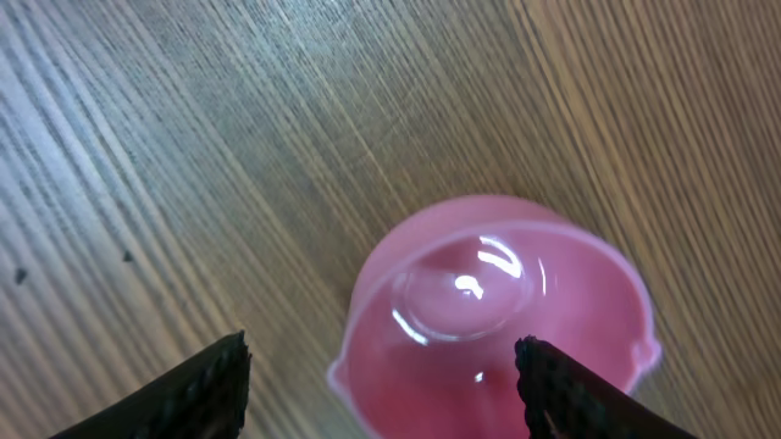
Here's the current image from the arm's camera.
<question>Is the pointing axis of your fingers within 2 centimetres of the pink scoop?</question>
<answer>Nope</answer>
